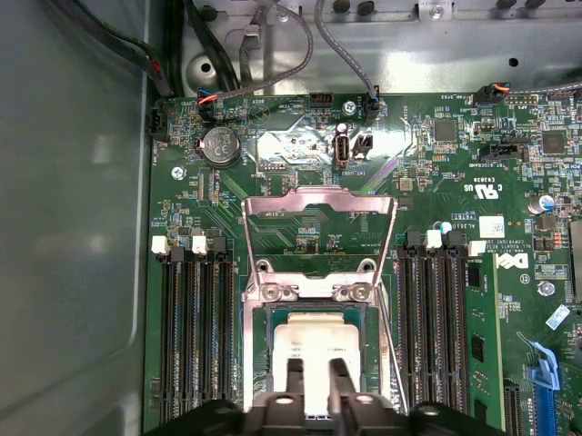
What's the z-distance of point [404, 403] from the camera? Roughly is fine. About 0.18 metres
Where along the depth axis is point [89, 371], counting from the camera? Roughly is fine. About 0.15 metres
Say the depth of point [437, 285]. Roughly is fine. About 0.18 metres
